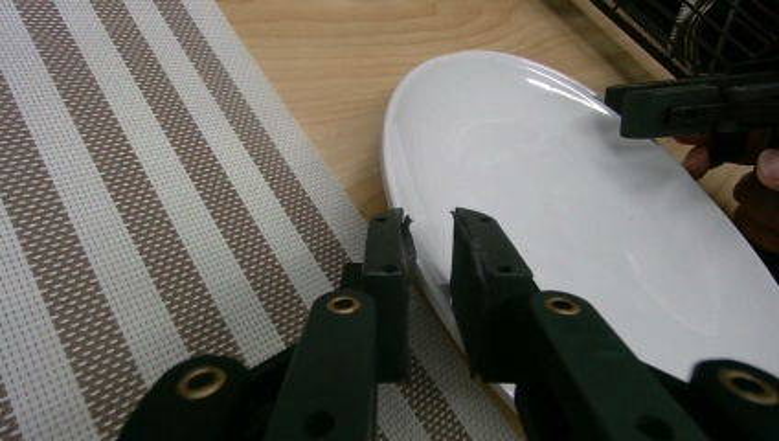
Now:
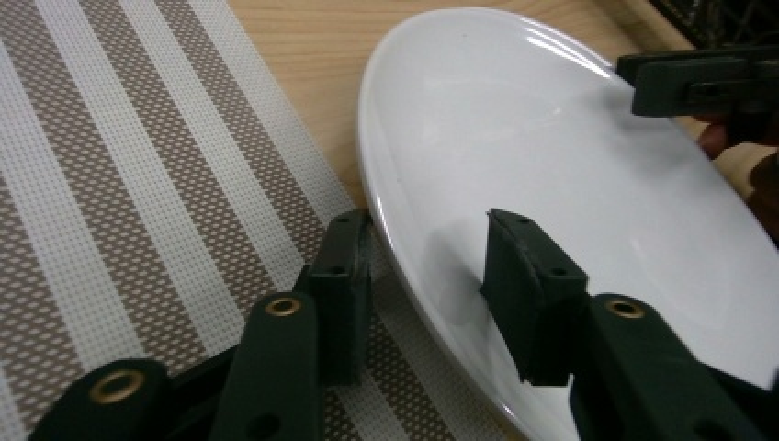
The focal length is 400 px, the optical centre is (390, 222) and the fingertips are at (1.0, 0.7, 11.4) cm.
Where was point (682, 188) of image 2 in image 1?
[669, 203]
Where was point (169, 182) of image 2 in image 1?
[199, 200]
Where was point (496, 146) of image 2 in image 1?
[498, 173]
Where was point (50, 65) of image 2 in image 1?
[80, 76]
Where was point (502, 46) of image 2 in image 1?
[502, 84]
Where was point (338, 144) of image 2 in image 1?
[358, 180]
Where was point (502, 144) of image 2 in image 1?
[503, 171]
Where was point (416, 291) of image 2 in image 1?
[434, 293]
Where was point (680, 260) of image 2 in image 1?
[673, 272]
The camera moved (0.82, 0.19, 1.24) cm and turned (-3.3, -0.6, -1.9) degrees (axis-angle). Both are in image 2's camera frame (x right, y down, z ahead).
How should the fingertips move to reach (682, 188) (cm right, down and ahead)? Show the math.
In image 1: (669, 203)
Lens distortion: small
Corrected for the turn = (669, 203) rotated by (3.3, 0.6, 1.9) degrees = (677, 189)
Parallax in x = 677 - 682 = -5 px, too small to triangulate
Depth ≈ 20.4 cm
Right of the camera = (x - centre x) * depth / focal length = (682 - 390) * 20.4 / 400 = 14.9 cm
Down from the camera = (y - centre y) * depth / focal length = (188 - 222) * 20.4 / 400 = -1.7 cm
From the fingertips = (right, down, depth) - fingertips = (14.9, -1.7, 20.4) - (1.0, 0.7, 11.4) = (13.9, -2.4, 9.0) cm
Between the fingers? no
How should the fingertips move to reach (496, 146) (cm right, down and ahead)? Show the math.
In image 1: (498, 173)
Lens distortion: small
Corrected for the turn = (498, 173) rotated by (3.3, 0.6, 1.9) degrees = (505, 153)
Parallax in x = 505 - 496 = 9 px, too small to triangulate
Depth ≈ 17.3 cm
Right of the camera = (x - centre x) * depth / focal length = (496 - 390) * 17.3 / 400 = 4.6 cm
Down from the camera = (y - centre y) * depth / focal length = (146 - 222) * 17.3 / 400 = -3.3 cm
From the fingertips = (right, down, depth) - fingertips = (4.6, -3.3, 17.3) - (1.0, 0.7, 11.4) = (3.6, -4.0, 5.9) cm
Between the fingers? no
